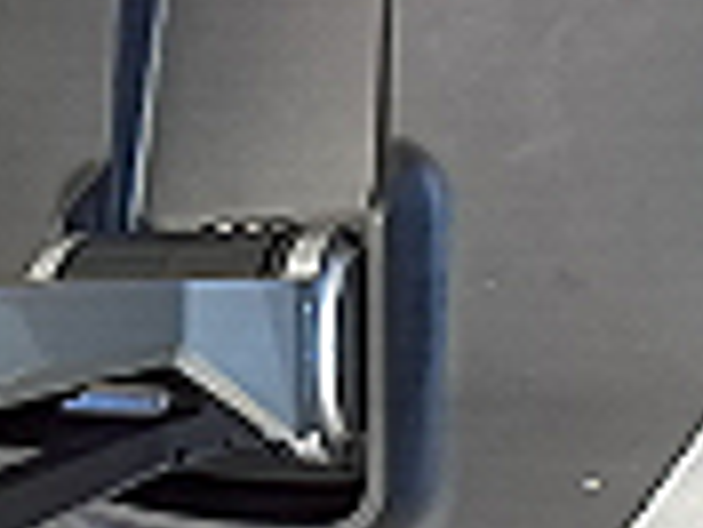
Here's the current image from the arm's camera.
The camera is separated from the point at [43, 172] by 19.6 in.
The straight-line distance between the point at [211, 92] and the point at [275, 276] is 8.7 in.
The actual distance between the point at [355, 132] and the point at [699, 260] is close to 8.2 in.
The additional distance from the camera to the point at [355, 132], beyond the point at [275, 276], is 4.9 in.
